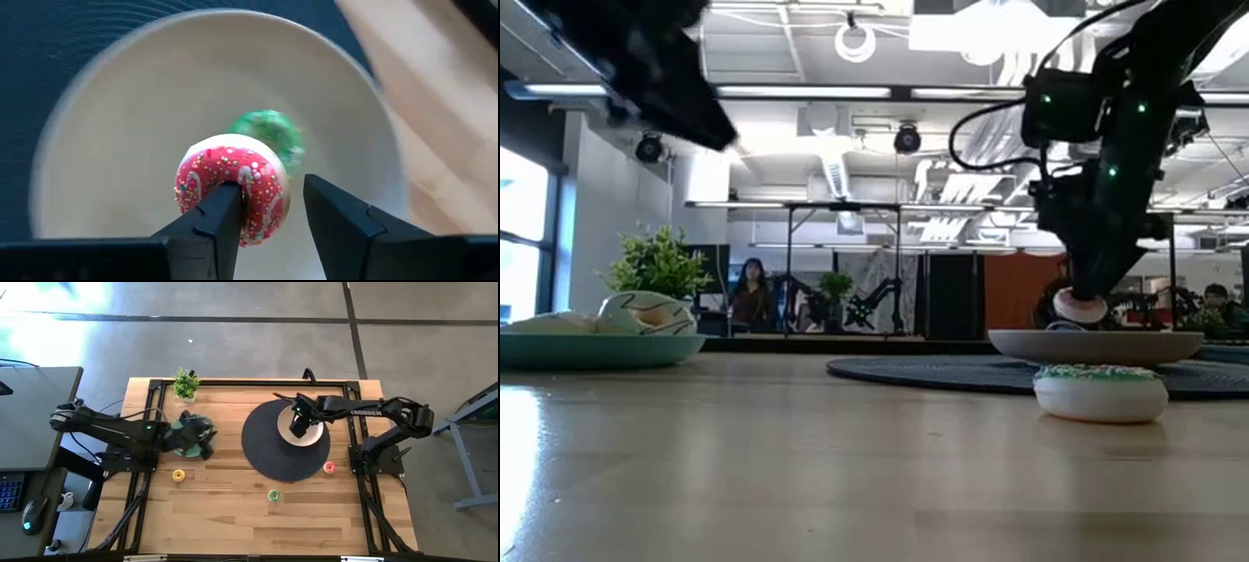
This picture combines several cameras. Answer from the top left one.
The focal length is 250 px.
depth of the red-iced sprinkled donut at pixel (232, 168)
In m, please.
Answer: Close to 0.091 m.
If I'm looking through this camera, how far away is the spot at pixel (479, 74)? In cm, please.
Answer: Its depth is about 19.7 cm.
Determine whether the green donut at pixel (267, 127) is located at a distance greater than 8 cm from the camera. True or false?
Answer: true
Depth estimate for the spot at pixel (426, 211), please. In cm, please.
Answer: It's about 19.0 cm away.
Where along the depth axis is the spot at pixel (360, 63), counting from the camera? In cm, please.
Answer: Estimated at 18.0 cm.
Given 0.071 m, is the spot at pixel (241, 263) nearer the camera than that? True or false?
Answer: false
